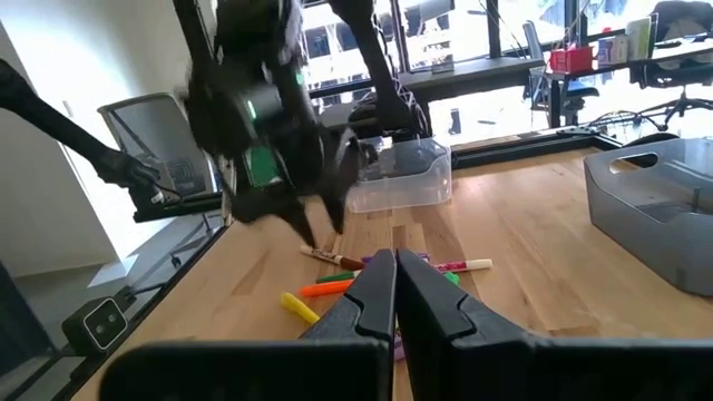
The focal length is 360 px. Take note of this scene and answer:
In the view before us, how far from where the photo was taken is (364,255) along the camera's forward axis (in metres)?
0.490

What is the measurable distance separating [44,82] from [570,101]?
3858 mm

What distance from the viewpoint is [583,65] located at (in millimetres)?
2100

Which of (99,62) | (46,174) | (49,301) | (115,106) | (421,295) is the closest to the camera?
(421,295)

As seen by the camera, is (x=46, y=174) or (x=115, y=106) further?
(x=46, y=174)

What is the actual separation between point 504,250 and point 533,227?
68 mm

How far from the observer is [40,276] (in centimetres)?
289.5

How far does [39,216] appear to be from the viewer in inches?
108.58

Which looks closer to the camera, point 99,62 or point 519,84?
point 519,84

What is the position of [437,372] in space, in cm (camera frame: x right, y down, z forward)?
(1.4, 3.1, 6.6)

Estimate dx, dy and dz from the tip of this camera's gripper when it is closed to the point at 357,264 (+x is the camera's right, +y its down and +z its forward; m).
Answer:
(-0.018, 0.060, 0.352)

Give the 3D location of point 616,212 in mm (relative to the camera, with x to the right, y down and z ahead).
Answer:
(275, 11, 391)

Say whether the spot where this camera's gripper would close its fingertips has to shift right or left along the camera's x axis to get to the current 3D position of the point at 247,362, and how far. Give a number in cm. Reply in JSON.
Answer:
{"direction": "left", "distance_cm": 2.2}

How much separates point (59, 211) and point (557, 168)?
3398mm

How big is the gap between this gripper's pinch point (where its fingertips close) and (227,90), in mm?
257

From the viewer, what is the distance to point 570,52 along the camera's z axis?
2081 millimetres

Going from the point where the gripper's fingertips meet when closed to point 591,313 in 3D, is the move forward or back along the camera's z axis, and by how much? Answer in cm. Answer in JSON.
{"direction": "forward", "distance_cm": 20.9}

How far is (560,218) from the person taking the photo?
0.480 meters

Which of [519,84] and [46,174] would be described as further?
[46,174]

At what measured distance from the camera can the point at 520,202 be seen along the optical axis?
549mm

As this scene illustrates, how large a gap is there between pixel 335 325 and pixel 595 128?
0.859 meters

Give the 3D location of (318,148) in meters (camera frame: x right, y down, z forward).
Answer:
(-0.047, -0.056, 0.382)

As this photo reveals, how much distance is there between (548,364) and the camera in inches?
1.38

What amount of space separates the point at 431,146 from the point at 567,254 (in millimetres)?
334

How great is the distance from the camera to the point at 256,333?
382 millimetres

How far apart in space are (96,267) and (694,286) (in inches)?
138.77

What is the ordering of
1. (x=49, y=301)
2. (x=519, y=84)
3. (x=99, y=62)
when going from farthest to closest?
1. (x=99, y=62)
2. (x=49, y=301)
3. (x=519, y=84)
